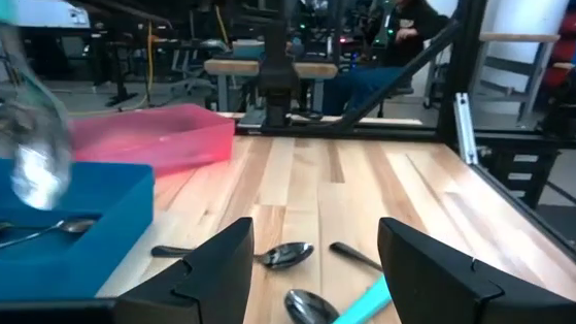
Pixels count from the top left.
fingers to the teal handle @ (x=375, y=299) forward along the tool axis (inches) = 5.2
gripper advance needed to reach the black spoon @ (x=313, y=312) (inches) = 4.5
planar end effector move to the teal handle @ (x=375, y=299) (inches; positive means right and down) = (+2.6, +5.5)
up/down move to align with the black spoon @ (x=313, y=312) (tool frame) (inches; count down as positive) = +5.4
